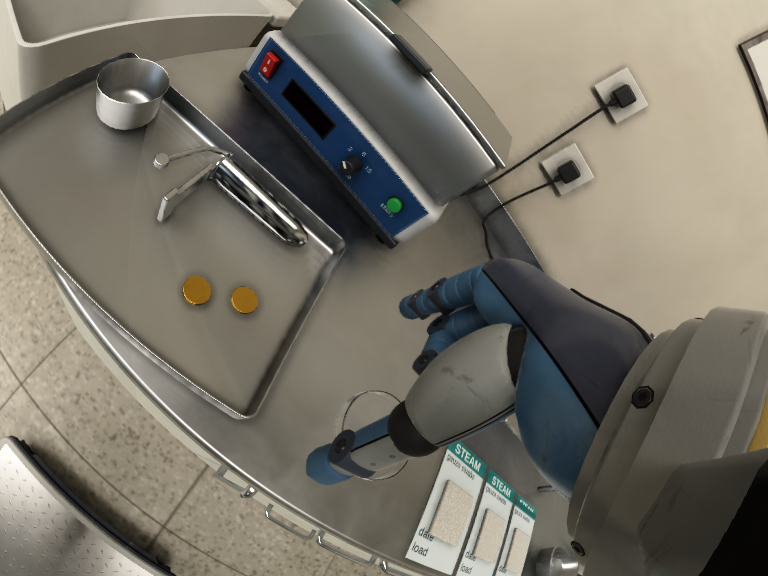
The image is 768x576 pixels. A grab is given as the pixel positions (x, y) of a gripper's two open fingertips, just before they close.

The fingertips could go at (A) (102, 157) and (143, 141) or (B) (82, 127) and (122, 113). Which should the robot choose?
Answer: B

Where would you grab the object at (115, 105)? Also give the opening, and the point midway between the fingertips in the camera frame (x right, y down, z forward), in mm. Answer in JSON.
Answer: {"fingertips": [[85, 121], [164, 124]], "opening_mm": 80, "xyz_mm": [-234, -150, 202]}

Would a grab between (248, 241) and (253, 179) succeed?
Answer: Yes

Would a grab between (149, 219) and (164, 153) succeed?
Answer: No

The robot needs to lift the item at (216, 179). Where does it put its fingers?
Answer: [[155, 223], [208, 159]]

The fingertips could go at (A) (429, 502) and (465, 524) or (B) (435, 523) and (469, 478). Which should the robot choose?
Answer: A

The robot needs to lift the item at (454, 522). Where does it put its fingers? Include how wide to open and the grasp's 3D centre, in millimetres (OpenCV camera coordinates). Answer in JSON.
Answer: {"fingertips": [[443, 550], [458, 482]], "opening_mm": 88, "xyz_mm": [79, 267, 311]}

